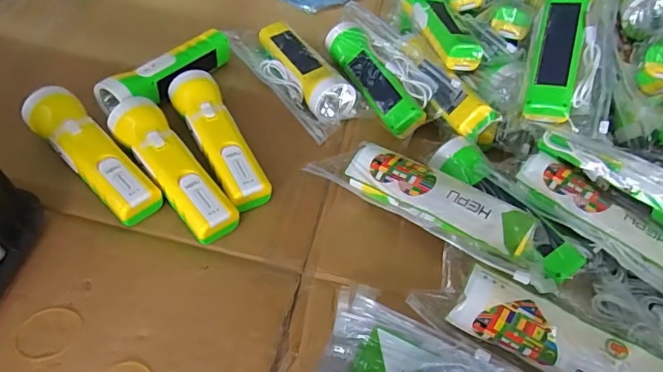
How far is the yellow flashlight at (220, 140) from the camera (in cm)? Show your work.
Endpoints: (182, 72), (262, 205)
Real size ≈ 16.0 cm
Apparent size = sqrt((262 - 182)^2 + (205 - 72)^2) = 155 px
Focal length ≈ 470 px
Distance = focal length * real size / apparent size = 470 * 16.0 / 155 = 48.5 cm
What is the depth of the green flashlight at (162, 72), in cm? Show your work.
Endpoints: (99, 105), (230, 45)
Real size ≈ 16.5 cm
Apparent size = sqrt((230 - 99)^2 + (105 - 45)^2) = 144 px
Distance = focal length * real size / apparent size = 470 * 16.5 / 144 = 53.9 cm
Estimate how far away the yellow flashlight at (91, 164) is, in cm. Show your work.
Endpoints: (33, 92), (153, 214)
Real size ≈ 16.4 cm
Apparent size = sqrt((153 - 33)^2 + (214 - 92)^2) = 171 px
Distance = focal length * real size / apparent size = 470 * 16.4 / 171 = 45.1 cm
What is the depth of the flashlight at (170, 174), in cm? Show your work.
Endpoints: (120, 102), (227, 234)
Real size ≈ 16.4 cm
Apparent size = sqrt((227 - 120)^2 + (234 - 102)^2) = 170 px
Distance = focal length * real size / apparent size = 470 * 16.4 / 170 = 45.3 cm
